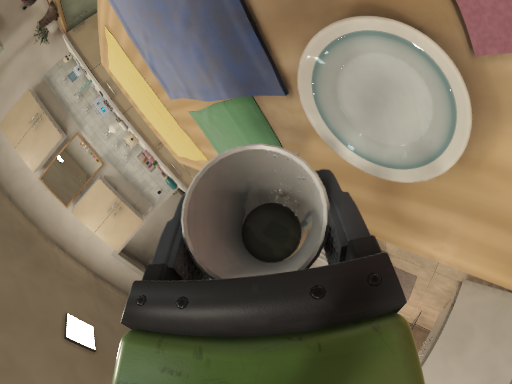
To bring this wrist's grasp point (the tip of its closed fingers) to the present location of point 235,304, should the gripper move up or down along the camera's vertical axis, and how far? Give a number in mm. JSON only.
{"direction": "down", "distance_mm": 25}

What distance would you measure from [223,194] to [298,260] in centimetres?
6.0

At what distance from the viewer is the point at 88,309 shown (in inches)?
58.30

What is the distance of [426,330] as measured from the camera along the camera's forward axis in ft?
8.688

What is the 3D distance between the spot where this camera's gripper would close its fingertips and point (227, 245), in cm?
3.7

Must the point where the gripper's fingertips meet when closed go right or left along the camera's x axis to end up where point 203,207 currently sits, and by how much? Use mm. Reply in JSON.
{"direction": "left", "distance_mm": 31}

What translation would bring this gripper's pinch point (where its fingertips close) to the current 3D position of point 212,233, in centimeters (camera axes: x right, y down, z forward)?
(-2.8, 1.6, -0.5)

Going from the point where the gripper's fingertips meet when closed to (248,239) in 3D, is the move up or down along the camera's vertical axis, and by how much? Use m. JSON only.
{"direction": "down", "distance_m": 0.033}

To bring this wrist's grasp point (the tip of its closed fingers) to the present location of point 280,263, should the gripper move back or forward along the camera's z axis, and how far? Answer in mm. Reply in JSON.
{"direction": "forward", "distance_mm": 27}

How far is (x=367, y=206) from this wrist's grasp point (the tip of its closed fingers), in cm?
14.5

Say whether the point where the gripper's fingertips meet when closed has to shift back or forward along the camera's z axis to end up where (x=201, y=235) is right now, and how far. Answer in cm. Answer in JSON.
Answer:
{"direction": "back", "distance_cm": 1.9}

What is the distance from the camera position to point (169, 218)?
4186 millimetres

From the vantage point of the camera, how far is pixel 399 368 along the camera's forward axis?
0.032 m

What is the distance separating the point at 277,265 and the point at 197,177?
8.8 cm

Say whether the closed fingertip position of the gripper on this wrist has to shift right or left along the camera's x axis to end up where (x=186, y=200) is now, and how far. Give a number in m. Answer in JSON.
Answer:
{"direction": "left", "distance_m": 0.036}

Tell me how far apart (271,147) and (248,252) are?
0.354ft

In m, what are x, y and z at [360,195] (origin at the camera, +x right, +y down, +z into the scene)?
(0.110, 0.004, 0.209)

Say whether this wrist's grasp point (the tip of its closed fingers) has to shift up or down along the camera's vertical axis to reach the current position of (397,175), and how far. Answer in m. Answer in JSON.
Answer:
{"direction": "up", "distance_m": 0.020}

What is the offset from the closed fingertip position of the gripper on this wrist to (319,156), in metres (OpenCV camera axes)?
(0.063, -0.045, 0.081)

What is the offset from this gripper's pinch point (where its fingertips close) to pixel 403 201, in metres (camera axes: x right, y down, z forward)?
(0.133, 0.000, 0.035)
